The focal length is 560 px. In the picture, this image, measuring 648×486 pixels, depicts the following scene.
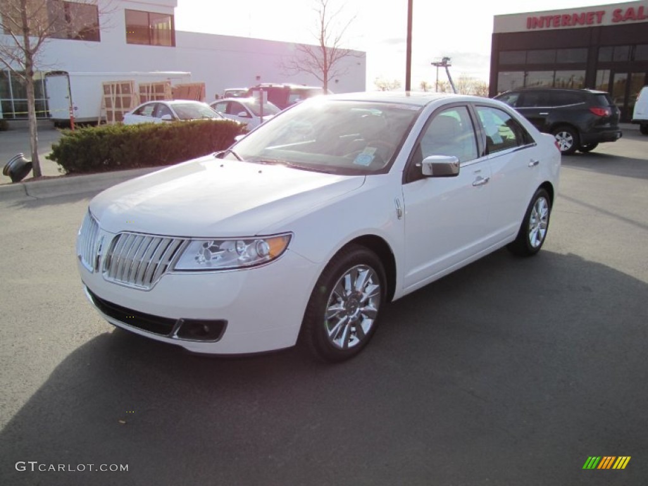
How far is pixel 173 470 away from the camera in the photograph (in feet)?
8.69

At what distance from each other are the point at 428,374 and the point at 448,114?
2.22 meters

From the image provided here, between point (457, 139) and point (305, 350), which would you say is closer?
point (305, 350)

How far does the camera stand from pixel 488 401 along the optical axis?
3.27 metres

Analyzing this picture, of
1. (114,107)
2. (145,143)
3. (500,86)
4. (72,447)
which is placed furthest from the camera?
(500,86)

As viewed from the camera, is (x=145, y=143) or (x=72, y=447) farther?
(x=145, y=143)

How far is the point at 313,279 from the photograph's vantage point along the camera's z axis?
3.26 meters

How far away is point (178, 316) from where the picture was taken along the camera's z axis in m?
3.05

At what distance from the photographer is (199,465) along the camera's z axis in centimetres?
268

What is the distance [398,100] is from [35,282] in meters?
3.55

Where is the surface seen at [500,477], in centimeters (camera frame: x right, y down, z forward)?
(82, 110, 264)

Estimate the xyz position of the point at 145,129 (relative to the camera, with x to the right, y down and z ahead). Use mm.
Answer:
(-3453, -2202, 10938)

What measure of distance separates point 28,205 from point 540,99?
45.1ft

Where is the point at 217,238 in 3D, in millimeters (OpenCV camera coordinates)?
(-579, -26, 3064)

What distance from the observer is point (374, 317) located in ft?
12.7

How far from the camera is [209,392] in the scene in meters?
3.32

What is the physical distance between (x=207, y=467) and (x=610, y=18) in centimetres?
3390

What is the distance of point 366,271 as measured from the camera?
12.1 feet

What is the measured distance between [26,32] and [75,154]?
7.03ft

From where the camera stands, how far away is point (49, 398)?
3.22 meters

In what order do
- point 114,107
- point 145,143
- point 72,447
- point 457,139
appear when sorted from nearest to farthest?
point 72,447
point 457,139
point 145,143
point 114,107

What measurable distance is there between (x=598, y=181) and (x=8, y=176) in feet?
36.7

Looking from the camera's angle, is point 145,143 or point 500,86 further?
point 500,86
